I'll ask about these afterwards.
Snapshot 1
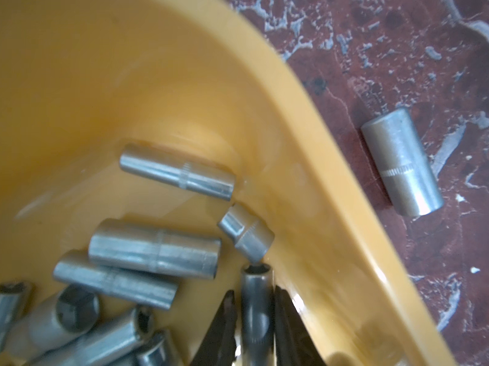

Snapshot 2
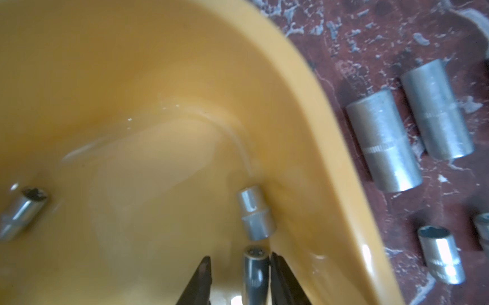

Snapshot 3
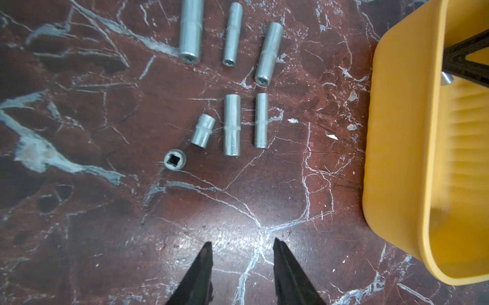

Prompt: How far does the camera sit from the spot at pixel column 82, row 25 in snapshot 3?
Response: 12.4 cm.

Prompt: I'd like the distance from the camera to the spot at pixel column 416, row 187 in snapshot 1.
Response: 8.8 cm.

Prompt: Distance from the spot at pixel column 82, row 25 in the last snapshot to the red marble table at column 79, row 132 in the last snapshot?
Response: 7.3 cm.

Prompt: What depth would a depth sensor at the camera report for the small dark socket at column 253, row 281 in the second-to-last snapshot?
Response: 8.7 cm.

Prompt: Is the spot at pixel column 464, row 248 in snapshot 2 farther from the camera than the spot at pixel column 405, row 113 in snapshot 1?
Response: Yes.

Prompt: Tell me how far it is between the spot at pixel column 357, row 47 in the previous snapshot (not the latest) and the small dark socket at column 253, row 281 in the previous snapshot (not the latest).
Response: 12.9 cm.

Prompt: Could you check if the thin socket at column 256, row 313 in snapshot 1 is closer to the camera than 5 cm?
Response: No.

